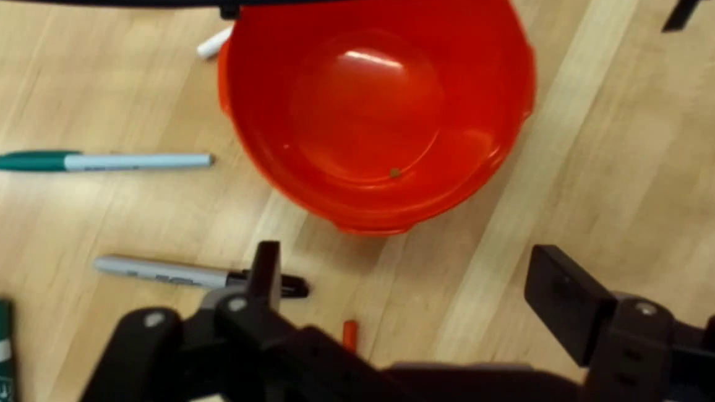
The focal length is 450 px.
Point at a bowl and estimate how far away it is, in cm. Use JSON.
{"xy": [366, 110], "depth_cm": 27.9}
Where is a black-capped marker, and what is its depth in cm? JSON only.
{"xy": [175, 273], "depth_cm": 28.5}
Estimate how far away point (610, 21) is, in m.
0.282
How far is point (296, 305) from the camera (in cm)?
29.2
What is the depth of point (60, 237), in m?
0.300
